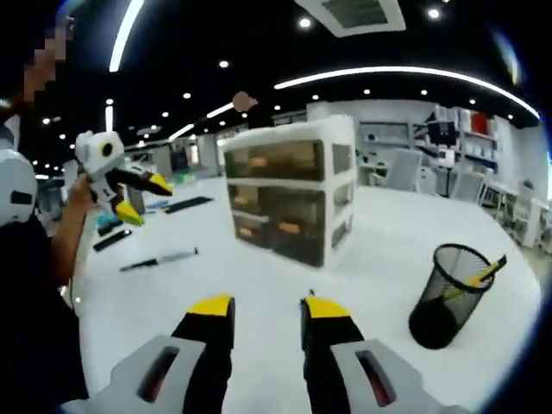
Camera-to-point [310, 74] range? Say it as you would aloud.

two thousand nine hundred ninety-three millimetres

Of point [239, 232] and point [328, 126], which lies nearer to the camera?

point [328, 126]

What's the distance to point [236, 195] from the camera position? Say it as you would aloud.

three hundred seventy-one millimetres

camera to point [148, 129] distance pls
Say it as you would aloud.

four thousand six hundred one millimetres

